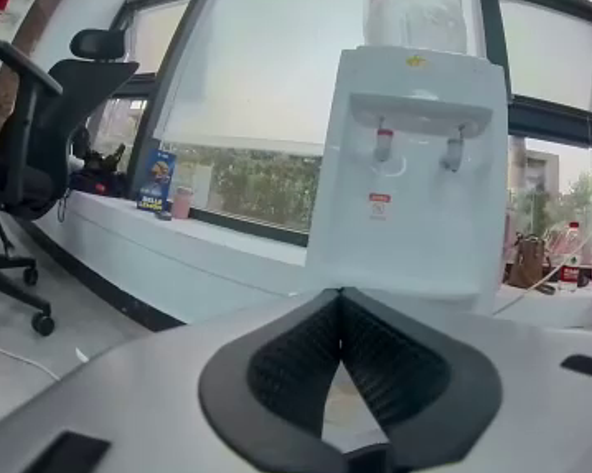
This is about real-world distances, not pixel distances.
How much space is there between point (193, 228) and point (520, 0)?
77.36 inches

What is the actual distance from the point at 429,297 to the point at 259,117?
3.474ft

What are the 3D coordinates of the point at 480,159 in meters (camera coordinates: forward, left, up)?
(0.314, -0.290, 0.110)

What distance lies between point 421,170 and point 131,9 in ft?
8.34

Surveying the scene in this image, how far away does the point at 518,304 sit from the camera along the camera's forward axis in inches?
20.83

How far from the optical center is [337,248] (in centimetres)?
38.9

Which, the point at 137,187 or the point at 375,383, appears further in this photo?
the point at 137,187

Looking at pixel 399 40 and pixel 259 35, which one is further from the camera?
pixel 259 35

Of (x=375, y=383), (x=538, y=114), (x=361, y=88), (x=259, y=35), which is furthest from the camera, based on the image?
(x=259, y=35)

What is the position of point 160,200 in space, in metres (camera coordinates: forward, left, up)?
(1.081, 0.611, 0.139)

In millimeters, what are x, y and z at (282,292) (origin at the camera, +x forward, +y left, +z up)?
(705, 37, -154)

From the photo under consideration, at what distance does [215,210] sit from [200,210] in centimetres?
12.1

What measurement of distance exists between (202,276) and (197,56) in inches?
49.15

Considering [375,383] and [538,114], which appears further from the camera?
[538,114]

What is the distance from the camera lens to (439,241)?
1.150 feet

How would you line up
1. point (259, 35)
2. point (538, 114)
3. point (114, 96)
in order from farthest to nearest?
point (114, 96)
point (259, 35)
point (538, 114)

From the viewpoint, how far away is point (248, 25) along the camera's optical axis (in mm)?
1074

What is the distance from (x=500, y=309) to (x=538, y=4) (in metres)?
1.57

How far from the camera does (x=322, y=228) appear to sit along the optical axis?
384mm

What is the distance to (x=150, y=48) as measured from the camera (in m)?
1.37

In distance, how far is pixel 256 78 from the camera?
1.07 meters

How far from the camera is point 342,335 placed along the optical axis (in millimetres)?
111

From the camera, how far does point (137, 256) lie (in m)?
0.87
